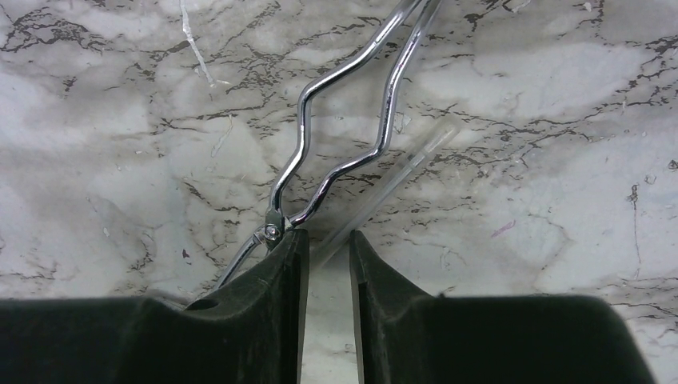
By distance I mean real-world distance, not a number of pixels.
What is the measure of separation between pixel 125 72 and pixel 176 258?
8.4 cm

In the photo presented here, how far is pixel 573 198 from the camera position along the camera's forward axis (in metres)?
0.138

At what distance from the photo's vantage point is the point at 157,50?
0.430 ft

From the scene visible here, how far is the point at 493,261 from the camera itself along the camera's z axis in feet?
0.496

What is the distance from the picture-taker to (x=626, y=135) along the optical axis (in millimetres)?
128

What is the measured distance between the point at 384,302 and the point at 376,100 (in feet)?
0.271

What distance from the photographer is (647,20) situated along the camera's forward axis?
114 mm

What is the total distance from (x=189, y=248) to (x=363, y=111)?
103mm

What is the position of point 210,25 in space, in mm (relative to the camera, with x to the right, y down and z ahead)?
(-48, -62, 126)

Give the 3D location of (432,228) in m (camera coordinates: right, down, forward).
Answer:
(0.039, 0.015, 0.148)

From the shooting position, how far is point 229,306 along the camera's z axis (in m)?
0.070

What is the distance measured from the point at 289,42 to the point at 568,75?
100mm

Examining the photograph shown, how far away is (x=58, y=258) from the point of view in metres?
0.172

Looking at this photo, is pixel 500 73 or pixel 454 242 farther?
pixel 454 242

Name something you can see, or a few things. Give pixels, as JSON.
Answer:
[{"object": "thin clear tube", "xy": [400, 172]}]

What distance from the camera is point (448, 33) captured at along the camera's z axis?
120mm

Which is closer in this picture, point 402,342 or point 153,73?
point 402,342

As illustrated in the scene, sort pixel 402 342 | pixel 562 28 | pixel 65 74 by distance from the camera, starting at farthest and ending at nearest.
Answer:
pixel 65 74
pixel 562 28
pixel 402 342
